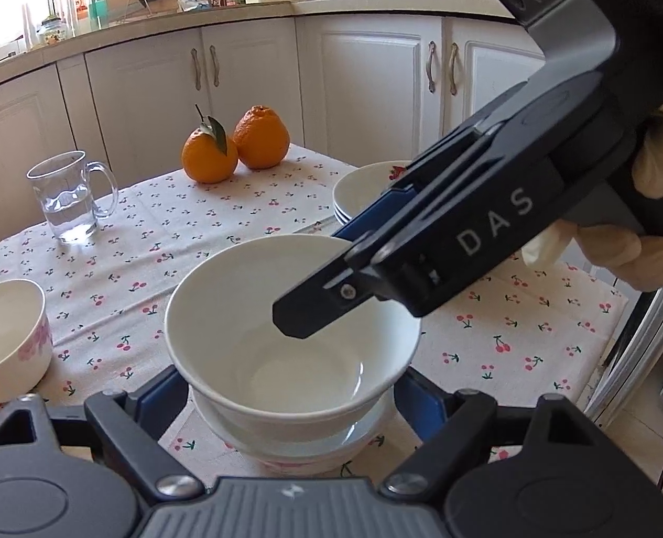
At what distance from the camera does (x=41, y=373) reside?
0.22m

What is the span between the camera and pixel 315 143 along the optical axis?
146.2 cm

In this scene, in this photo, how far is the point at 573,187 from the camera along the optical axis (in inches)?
3.03

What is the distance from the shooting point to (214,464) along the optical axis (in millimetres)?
195

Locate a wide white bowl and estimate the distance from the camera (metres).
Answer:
[244,345], 0.187 metres

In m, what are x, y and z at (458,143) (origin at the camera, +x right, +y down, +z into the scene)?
(0.058, -0.056, 0.162)

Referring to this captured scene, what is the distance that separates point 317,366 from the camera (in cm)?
18.7

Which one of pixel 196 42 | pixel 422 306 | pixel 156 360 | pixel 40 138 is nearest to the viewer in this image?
pixel 422 306

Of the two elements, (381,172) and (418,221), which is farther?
(381,172)

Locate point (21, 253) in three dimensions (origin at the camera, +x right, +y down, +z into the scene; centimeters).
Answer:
(-39.0, -2.3, 38.1)

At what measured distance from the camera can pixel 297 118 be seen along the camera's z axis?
4.713 ft

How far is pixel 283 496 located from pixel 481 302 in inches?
11.25

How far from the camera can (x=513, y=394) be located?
0.755 ft

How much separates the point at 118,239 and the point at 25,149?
81.0cm

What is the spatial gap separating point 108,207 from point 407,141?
2.918 ft

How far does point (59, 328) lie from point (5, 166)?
0.92m

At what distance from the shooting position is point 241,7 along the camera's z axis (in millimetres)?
1036

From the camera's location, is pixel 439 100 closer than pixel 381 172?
No
